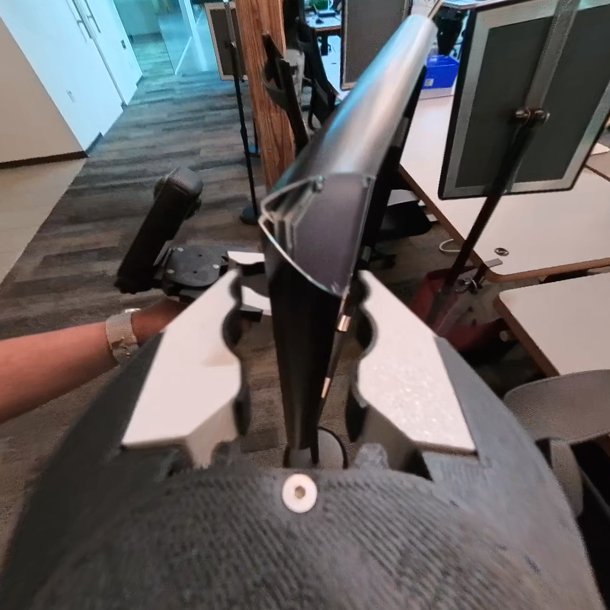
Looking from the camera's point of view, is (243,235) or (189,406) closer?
(189,406)

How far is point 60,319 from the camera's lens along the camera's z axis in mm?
1601

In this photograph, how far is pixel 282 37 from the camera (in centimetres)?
111.8

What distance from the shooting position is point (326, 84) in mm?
1744

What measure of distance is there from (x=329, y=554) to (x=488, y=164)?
72.5 centimetres

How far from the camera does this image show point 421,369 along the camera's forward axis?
0.080 m

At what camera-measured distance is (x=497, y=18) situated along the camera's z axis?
0.418 meters

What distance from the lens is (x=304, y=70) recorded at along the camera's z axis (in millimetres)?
1990

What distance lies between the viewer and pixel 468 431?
6.5 cm

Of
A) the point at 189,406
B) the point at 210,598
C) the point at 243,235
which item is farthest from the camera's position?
the point at 243,235

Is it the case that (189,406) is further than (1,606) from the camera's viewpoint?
Yes

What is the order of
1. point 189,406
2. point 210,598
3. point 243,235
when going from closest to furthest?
point 210,598
point 189,406
point 243,235

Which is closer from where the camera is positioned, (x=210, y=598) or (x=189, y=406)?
(x=210, y=598)

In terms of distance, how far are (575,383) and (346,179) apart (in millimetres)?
607

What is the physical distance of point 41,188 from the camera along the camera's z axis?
2569mm

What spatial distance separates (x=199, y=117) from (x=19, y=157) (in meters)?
1.918

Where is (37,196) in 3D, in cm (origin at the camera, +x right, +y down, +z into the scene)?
(-240.5, -98.0, 248.8)

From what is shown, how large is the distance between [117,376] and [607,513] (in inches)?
13.61

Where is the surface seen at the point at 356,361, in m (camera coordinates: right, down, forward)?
(0.239, 0.267, 1.374)

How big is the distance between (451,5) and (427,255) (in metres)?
3.232

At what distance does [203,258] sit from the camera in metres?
0.288

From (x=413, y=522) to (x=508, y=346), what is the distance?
1.548 metres

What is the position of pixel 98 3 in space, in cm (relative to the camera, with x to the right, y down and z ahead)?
(-277.7, -403.6, 363.3)
